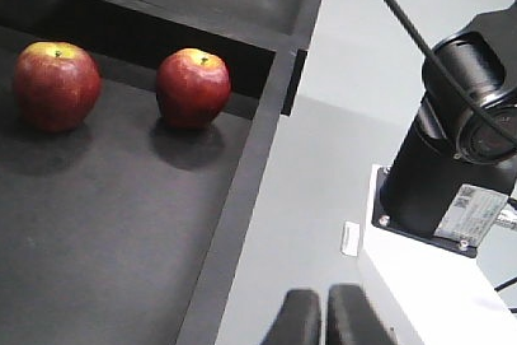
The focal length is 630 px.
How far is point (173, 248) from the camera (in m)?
0.553
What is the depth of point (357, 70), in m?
2.378
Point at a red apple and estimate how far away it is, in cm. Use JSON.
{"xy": [57, 83], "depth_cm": 58.2}
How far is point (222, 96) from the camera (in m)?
0.660
